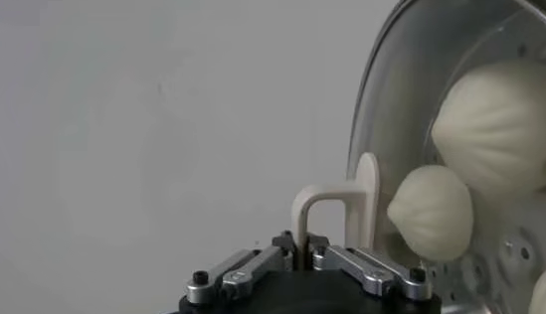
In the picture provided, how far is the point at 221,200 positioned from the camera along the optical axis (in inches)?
18.94

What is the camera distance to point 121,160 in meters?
0.478

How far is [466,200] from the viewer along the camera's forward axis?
23.6 centimetres

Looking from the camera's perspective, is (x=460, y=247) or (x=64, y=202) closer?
(x=460, y=247)

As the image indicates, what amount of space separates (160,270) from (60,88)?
0.986 feet

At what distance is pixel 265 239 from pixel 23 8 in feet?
1.529

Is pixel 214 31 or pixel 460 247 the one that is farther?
pixel 214 31

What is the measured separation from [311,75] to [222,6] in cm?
15.3

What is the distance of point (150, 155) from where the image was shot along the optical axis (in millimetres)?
477

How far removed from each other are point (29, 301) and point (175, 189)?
0.961 ft

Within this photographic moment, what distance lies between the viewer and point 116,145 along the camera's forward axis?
476mm

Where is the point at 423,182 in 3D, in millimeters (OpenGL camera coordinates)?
(119, -20, -255)

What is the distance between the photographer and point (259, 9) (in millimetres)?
448

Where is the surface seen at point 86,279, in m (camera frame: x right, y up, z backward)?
(-0.286, -0.187, -0.499)

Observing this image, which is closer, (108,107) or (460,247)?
(460,247)

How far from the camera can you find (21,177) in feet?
1.593

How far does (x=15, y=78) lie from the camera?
0.470 metres

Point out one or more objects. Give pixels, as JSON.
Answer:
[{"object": "glass lid", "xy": [398, 78]}]
